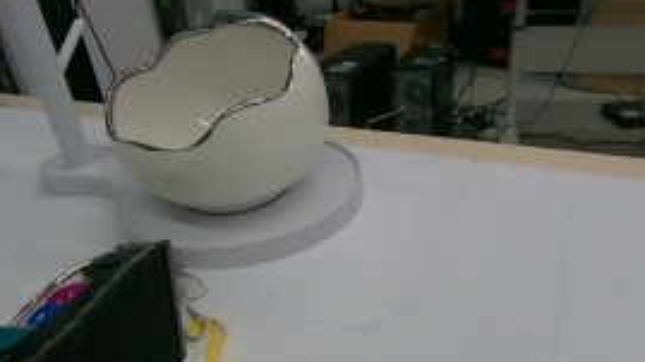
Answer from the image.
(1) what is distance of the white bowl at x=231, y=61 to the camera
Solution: 0.350 metres
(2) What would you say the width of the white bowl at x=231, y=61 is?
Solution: 0.121 metres
